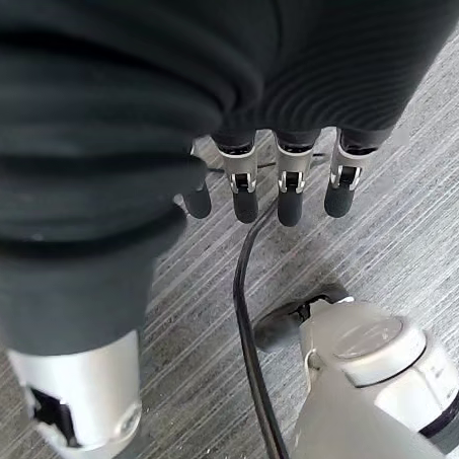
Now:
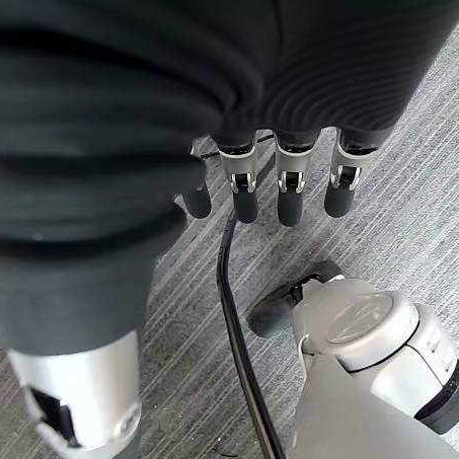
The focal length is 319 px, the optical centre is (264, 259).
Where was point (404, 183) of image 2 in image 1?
[416, 219]
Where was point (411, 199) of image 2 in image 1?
[422, 234]
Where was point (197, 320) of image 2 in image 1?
[201, 327]
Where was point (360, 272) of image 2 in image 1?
[367, 297]
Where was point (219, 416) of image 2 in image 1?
[211, 427]
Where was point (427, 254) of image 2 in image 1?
[432, 289]
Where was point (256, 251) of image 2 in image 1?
[267, 267]
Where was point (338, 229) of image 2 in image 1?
[350, 255]
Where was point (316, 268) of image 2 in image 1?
[325, 289]
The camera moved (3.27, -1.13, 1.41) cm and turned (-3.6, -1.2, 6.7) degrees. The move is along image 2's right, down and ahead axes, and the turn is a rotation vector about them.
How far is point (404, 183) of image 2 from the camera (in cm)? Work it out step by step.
Match in image 1: (416, 219)
Lens distortion: small
With the camera's turn undone = (416, 219) rotated by (3.6, 1.2, -6.7) degrees = (419, 180)
Parallax in x = 419 − 404 = 15 px
Pixels from centre = 419 − 264 = 155 px
Depth = (focal length × move right − pixels from centre × move ahead) ÷ parallax = (319 × 3.27 − 155 × 1.41) ÷ 15 = (1043.13 − 218.55) ÷ 15 = 824.58 ÷ 15 = 55.0 cm
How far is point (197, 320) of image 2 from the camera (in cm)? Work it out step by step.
Match in image 1: (201, 327)
Lens distortion: small
With the camera's turn undone = (201, 327) rotated by (3.6, 1.2, -6.7) degrees = (216, 312)
Parallax in x = 216 − 197 = 19 px
Pixels from centre = 216 − 264 = -48 px
Depth = (focal length × move right − pixels from centre × move ahead) ÷ parallax = (319 × 3.27 − (-48) × 1.41) ÷ 19 = (1043.13 − (-67.68)) ÷ 19 = 1110.81 ÷ 19 = 58.5 cm
